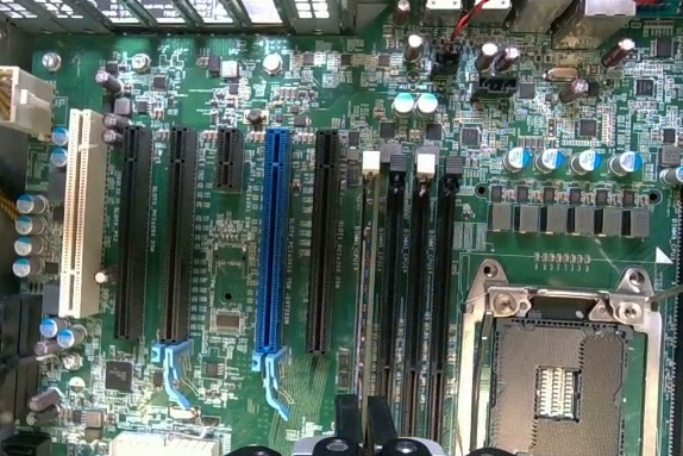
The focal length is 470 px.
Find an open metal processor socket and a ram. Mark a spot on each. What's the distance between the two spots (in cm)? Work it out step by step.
Open metal processor socket: at (551, 376), depth: about 18.5 cm
Ram: at (363, 300), depth: about 19.3 cm
Gap across the image: about 8.0 cm
Depth gap = 19.3 - 18.5 = 0.8 cm
Total distance = sqrt(gap across the image^2 + depth gap^2) = sqrt(8.0^2 + 0.8^2) = 8.0 cm
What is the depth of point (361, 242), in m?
0.194
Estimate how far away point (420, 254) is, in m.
0.190
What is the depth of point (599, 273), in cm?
18.5
